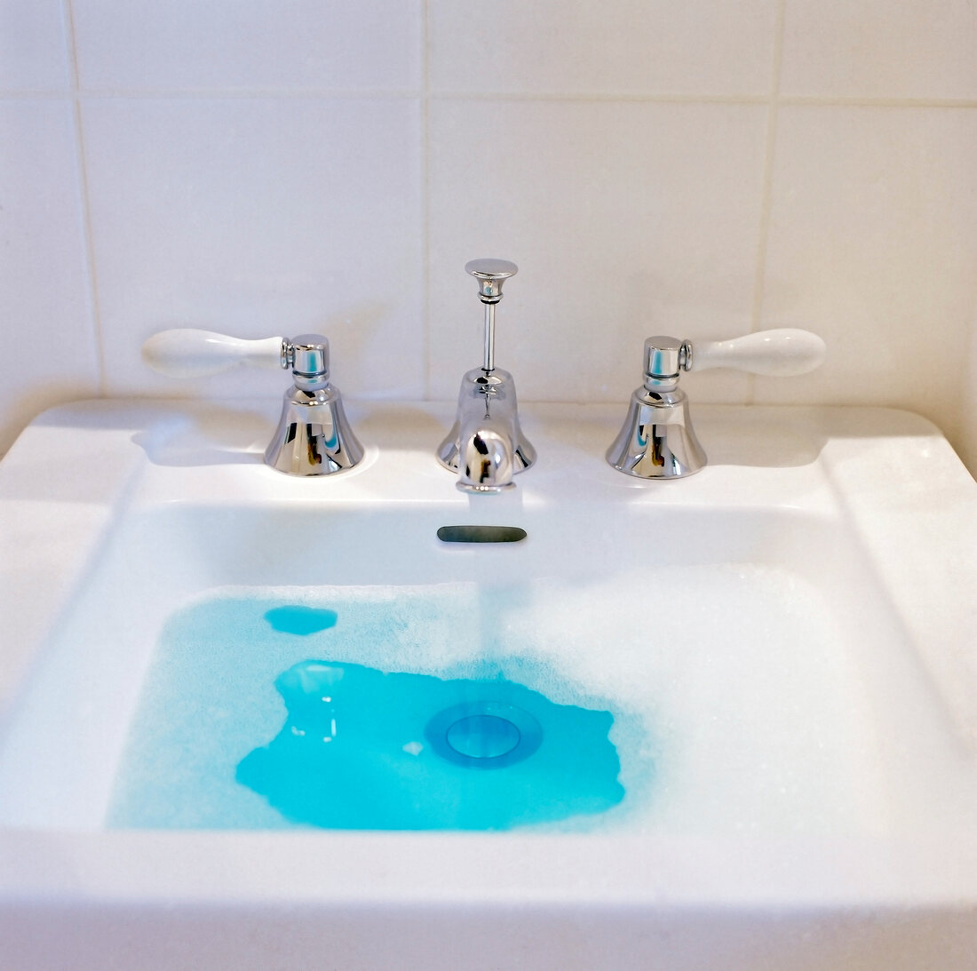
Input: please estimate depth for the chrome faucet spout at <487, 404>
I need it in inches. Number only.
Output: 41.8
Input: Tell me how far it is between the white porcelain lever at <208, 353> and the drain cover at <484, 735>. I need it in inches. Number only.
Output: 11.1
Input: Quick one: depth of the white porcelain lever at <208, 353>? I need it in inches. Number only.
Output: 41.9
Input: Guess how far the drain cover is from the lens. I need it in inches. Number only.
Output: 38.0
Input: checking depth order, the point at <385, 180> or the point at <918, 639> nearer the camera?
Output: point at <918, 639>
Input: How far off is the point at <318, 310> from whoever took this picture? I need it in inches. Number only.
Output: 44.0
Input: camera to the point at <165, 139> distance pls
I need it in inches. Number only.
Output: 42.3
